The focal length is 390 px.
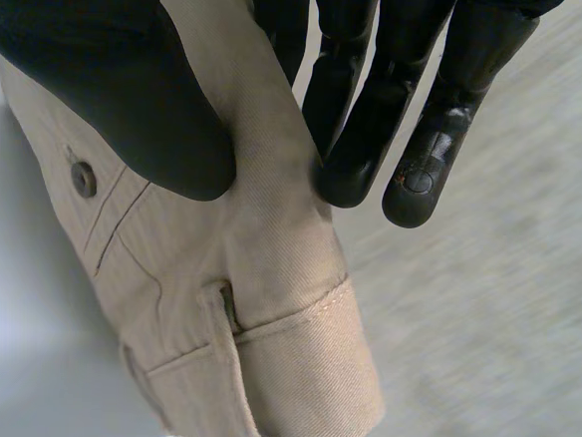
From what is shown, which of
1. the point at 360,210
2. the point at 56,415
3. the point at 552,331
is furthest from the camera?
the point at 360,210

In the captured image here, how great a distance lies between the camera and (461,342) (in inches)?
21.60

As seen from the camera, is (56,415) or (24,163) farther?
(24,163)

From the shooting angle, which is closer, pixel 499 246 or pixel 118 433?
pixel 118 433

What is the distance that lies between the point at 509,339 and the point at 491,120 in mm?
314

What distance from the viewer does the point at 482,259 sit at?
55.6 cm

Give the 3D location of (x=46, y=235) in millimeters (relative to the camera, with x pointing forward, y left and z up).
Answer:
(312, 197, -14)

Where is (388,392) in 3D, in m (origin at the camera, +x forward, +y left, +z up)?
(0.573, -0.142, -0.254)

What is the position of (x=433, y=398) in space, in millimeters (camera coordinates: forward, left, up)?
(551, -199, -253)

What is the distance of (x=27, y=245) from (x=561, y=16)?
0.727m

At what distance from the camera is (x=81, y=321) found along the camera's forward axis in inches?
11.96

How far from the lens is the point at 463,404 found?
53.6cm

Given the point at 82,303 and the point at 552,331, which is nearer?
the point at 82,303

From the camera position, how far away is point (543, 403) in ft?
1.656

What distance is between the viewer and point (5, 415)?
243mm

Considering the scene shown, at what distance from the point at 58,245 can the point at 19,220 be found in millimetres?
33

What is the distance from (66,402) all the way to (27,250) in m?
0.116

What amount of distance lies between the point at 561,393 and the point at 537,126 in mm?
360

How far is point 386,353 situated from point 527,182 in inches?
12.52

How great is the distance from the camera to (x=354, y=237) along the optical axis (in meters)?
0.626

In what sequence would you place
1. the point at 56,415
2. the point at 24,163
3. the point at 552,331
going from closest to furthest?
the point at 56,415 → the point at 24,163 → the point at 552,331

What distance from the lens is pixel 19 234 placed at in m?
0.298

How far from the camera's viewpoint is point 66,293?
0.305 metres
